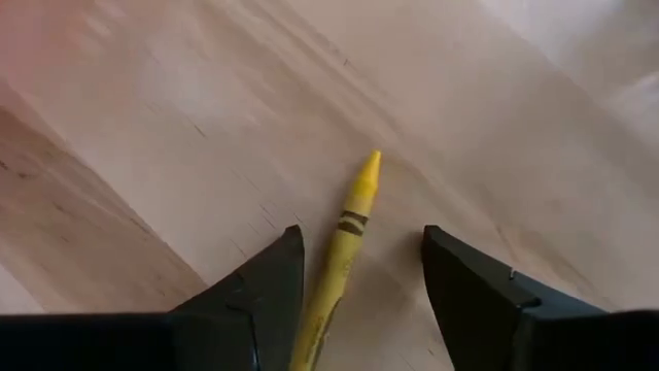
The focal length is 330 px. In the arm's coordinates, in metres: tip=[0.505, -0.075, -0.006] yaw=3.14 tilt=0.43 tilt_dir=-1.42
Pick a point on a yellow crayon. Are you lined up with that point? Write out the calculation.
Yellow crayon: pixel (346, 247)
Going straight down, the gripper lands at: (368, 241)
Offset right in the picture ≈ -0.007 m
Offset up in the picture ≈ -0.001 m
Picture right, in the arm's axes = (cos(yaw), sin(yaw)) = (cos(3.14), sin(3.14)) = (-1.000, 0.002)
Picture up, in the arm's axes = (-sin(yaw), cos(yaw)) = (-0.002, -1.000)
Move = offset right × picture right + offset up × picture up = -0.007 × (-1.000, 0.002) + (-0.001) × (-0.002, -1.000) = (0.007, 0.001) m
Goal = tip + move = (0.505, -0.075) + (0.007, 0.001) = (0.512, -0.074) m
Distance to move = √(0.007² + 0.001²) = 0.007 m
Lined up (within 0.02 m)? 0.007 < 0.02, so yes
